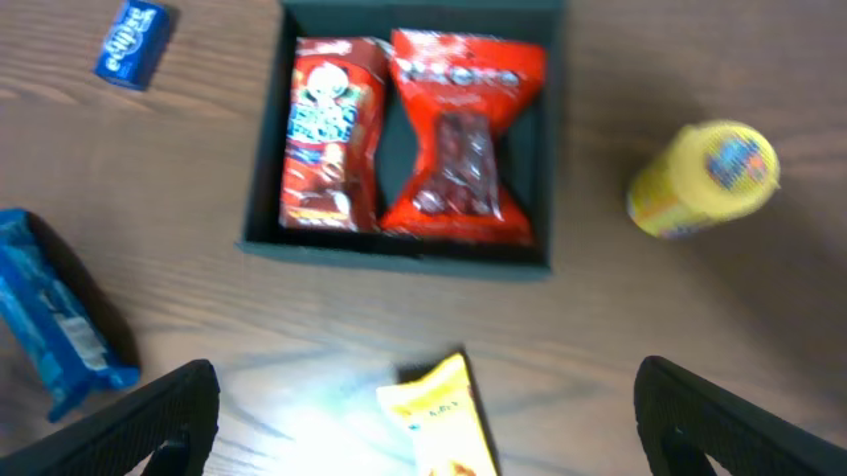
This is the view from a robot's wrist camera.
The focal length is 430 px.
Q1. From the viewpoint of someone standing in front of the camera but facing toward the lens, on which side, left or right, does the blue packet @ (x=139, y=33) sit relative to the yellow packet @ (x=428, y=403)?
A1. right

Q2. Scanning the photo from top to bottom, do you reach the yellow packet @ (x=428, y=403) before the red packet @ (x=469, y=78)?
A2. no

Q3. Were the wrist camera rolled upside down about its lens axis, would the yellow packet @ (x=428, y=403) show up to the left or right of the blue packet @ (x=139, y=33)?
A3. left

